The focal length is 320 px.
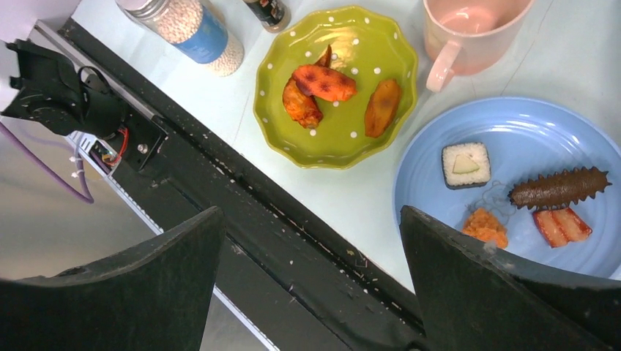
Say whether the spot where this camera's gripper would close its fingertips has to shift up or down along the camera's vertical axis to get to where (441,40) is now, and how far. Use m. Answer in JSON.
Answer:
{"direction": "up", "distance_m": 0.140}

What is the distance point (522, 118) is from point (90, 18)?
0.683 m

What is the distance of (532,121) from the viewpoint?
29.7 cm

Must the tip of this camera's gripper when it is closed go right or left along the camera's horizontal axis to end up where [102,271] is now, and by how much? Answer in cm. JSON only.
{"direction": "left", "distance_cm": 4.8}

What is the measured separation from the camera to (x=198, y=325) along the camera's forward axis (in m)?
0.115

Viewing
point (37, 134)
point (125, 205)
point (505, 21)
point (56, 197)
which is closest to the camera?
point (505, 21)

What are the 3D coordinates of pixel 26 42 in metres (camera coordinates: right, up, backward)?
(-0.324, 0.153, -0.354)

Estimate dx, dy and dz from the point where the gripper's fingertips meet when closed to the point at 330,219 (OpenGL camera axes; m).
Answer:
(0.021, -0.032, -0.215)

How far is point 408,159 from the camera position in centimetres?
32.3

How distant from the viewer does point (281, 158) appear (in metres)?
0.394

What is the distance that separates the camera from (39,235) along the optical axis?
515mm

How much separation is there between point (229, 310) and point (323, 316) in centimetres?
12.1

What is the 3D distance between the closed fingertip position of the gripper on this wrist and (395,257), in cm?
22.0

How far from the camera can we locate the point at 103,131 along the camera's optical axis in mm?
451

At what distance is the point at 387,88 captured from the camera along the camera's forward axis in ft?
1.103

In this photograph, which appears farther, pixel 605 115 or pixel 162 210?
pixel 162 210

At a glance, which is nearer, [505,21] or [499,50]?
[499,50]

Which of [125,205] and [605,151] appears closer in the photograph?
[605,151]

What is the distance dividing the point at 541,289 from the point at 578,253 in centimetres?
30.0

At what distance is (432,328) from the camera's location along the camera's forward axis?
0.363 feet

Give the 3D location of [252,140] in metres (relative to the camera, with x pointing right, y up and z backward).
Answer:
(-0.079, 0.048, -0.410)

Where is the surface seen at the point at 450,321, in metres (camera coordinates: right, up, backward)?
(0.042, -0.044, -0.095)

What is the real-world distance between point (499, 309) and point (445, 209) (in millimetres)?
267

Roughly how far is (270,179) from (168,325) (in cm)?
31.3

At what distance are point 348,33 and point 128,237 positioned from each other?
412 mm

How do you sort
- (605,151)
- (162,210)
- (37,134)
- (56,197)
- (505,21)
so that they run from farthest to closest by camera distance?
(37,134)
(56,197)
(162,210)
(505,21)
(605,151)

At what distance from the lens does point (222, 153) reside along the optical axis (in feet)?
1.430
